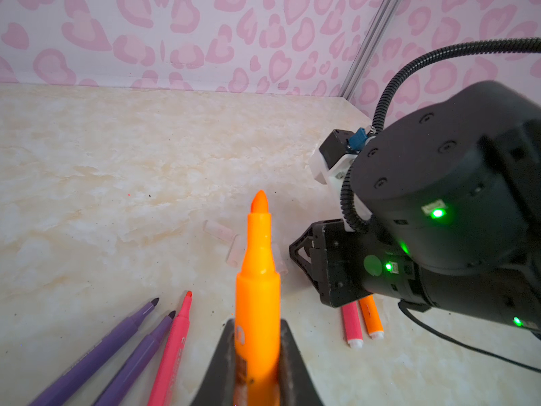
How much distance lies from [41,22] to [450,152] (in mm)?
573

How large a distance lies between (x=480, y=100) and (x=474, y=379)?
310mm

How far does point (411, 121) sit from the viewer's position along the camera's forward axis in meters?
0.12

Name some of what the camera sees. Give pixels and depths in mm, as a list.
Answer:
- pink pen (172, 347): 182 mm
- orange pen (258, 267): 71 mm

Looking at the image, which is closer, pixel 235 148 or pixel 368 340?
pixel 368 340

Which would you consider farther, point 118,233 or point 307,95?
point 307,95

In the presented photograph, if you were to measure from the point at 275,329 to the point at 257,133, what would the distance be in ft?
1.43

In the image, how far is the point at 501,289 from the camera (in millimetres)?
123

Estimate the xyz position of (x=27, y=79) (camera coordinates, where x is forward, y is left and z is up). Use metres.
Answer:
(0.377, 0.435, 0.208)

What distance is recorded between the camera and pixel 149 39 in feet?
1.43

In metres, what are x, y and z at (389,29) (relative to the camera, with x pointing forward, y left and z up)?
(0.691, -0.344, 0.474)

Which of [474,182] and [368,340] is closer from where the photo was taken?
[474,182]

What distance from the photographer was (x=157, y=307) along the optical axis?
20.9cm

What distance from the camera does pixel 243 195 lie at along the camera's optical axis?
340mm

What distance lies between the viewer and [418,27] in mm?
634

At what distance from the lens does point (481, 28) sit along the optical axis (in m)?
0.54

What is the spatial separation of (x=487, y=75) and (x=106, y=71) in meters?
0.83

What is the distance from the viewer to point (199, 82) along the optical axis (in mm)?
541
